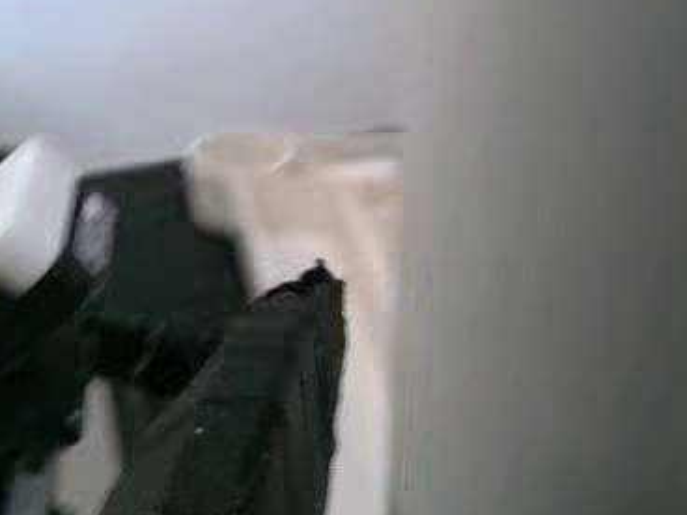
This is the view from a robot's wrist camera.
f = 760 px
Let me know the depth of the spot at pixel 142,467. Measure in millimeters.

67

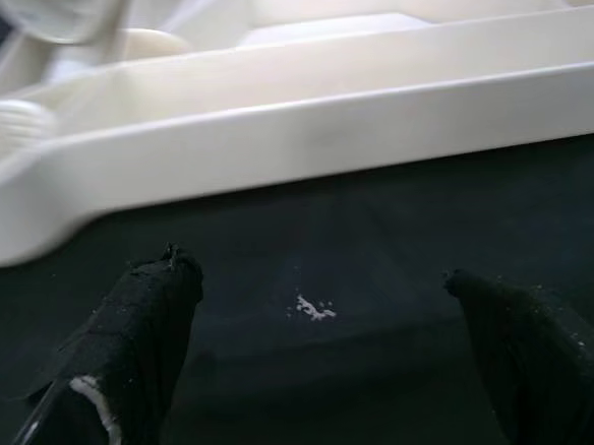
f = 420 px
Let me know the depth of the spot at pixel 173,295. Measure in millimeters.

81

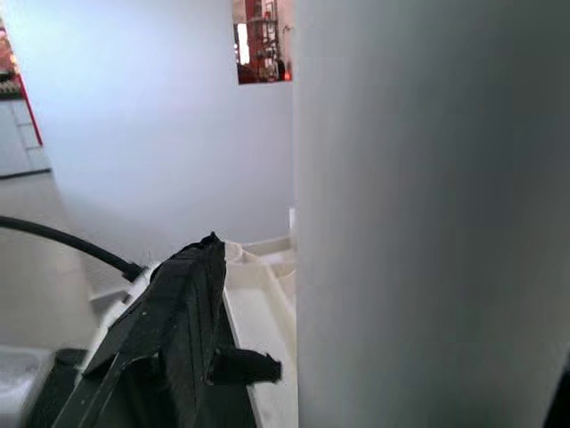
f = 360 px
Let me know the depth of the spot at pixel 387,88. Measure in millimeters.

48

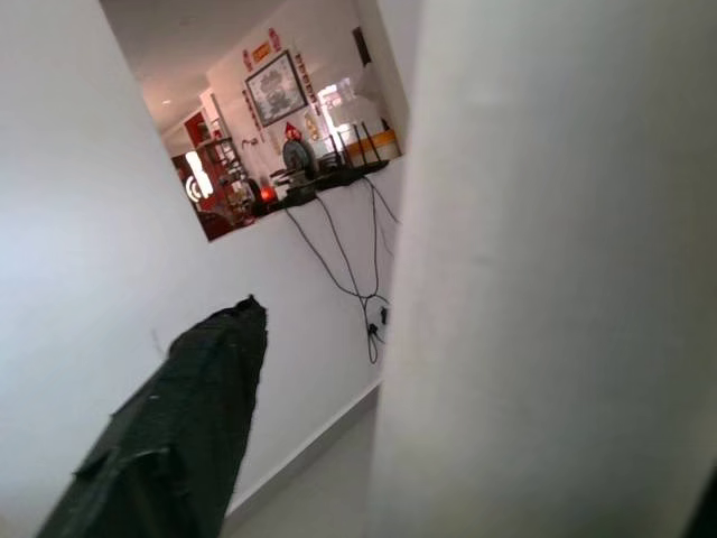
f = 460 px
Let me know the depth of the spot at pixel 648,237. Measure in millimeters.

57

